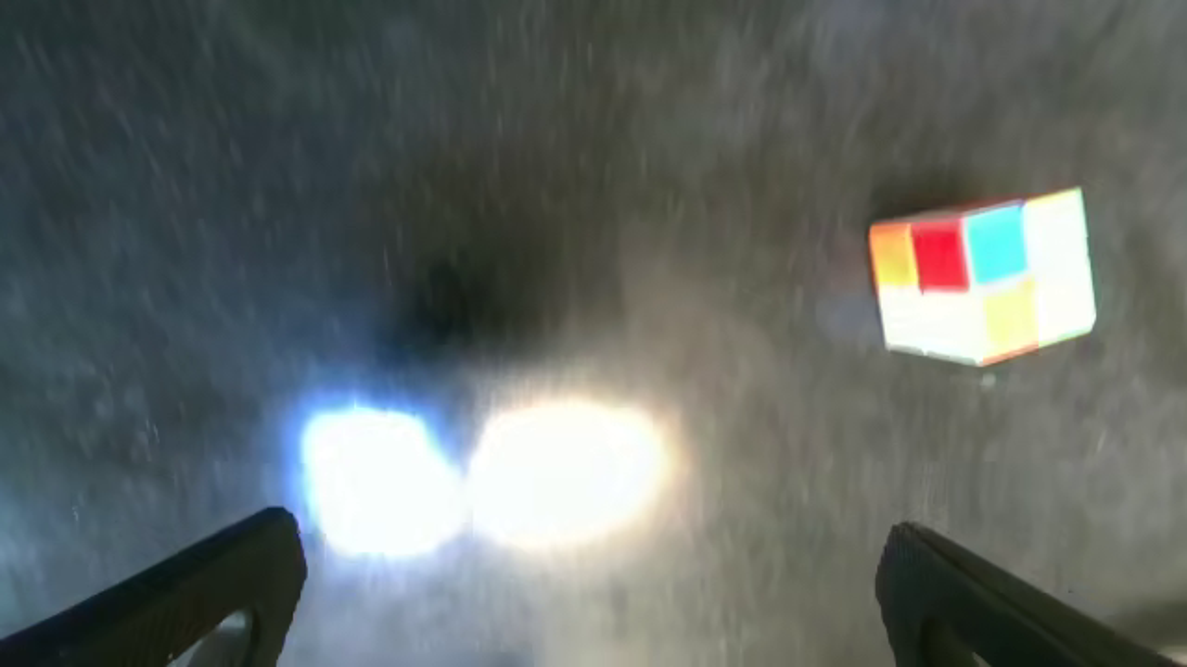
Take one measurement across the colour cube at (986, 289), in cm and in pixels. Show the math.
True size ≈ 5.5 cm
Opposite edges: (973, 207), (998, 361)
Size in pixels = sqrt((998 - 973)^2 + (361 - 207)^2) = 156 px
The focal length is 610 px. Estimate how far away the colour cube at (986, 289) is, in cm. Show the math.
Depth = focal length * true size / size in pixels = 610 * 5.5 / 156 = 21.5 cm
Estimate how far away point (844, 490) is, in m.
0.259
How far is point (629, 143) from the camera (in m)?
0.227
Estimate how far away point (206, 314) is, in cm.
20.4
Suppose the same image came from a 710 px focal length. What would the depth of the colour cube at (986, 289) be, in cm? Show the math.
Depth = focal length * true size / size in pixels = 710 * 5.5 / 156 = 25.0 cm
